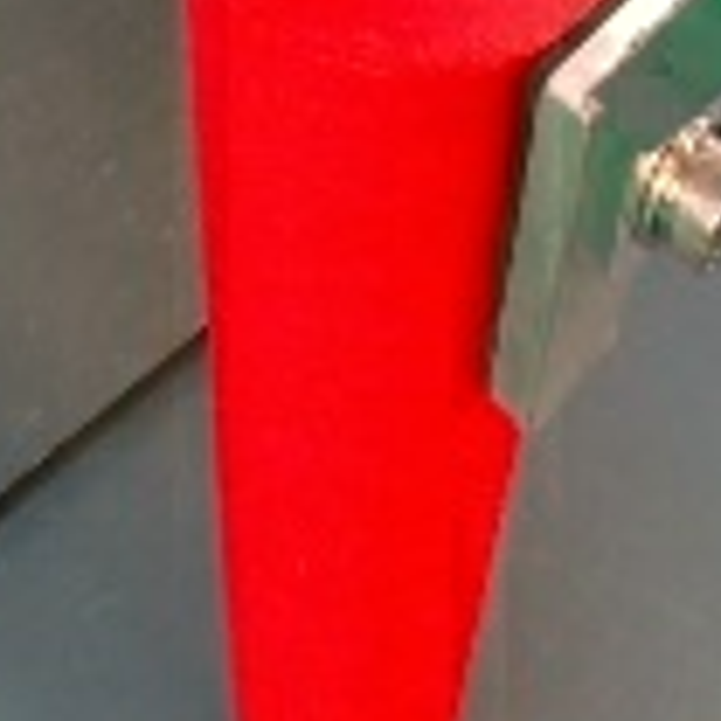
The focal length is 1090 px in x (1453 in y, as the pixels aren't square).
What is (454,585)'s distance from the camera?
0.538 feet

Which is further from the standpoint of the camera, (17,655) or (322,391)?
(17,655)

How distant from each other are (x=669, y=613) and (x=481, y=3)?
166 mm

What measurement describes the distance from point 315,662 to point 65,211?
0.121 m

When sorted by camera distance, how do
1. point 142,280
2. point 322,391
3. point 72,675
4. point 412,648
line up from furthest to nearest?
point 142,280
point 72,675
point 412,648
point 322,391

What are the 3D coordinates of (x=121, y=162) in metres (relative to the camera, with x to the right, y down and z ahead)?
(-0.058, -0.035, 0.260)

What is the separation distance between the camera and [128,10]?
26.1cm

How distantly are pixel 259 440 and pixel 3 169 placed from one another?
0.131 m

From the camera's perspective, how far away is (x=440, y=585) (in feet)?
0.526

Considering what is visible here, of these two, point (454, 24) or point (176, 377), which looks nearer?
point (454, 24)

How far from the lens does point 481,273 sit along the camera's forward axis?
0.123 metres

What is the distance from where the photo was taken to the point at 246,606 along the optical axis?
0.579ft

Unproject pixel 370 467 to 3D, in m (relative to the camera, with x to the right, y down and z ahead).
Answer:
(0.001, 0.010, 0.136)

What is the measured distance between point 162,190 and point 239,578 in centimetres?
11.2

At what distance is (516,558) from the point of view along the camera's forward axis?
255 millimetres

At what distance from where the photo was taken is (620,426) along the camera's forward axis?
276mm

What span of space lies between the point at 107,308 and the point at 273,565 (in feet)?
0.383

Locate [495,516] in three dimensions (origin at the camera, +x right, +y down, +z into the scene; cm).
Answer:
(2.0, 1.8, 16.6)

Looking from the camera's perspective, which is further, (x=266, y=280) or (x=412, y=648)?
(x=412, y=648)

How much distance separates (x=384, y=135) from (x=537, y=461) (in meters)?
0.169

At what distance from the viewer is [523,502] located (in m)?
0.263

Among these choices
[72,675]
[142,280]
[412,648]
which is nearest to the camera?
[412,648]

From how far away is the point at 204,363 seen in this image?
27.8cm
